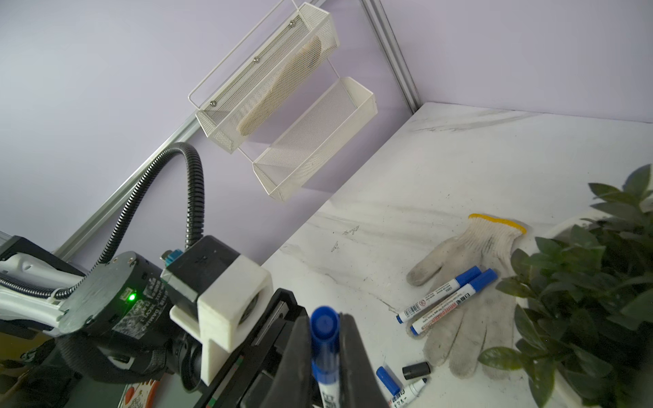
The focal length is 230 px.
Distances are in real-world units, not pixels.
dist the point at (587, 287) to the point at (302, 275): 50.5 cm.
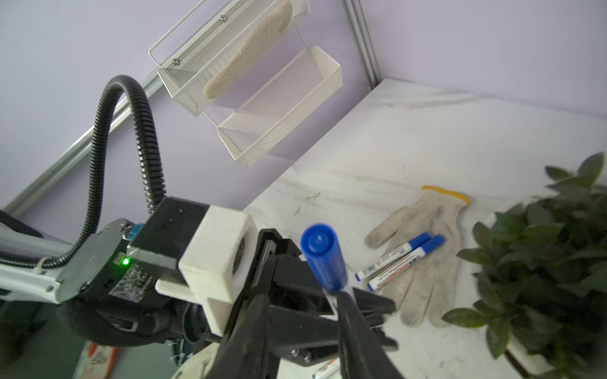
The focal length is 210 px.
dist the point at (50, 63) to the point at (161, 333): 56.6 cm.
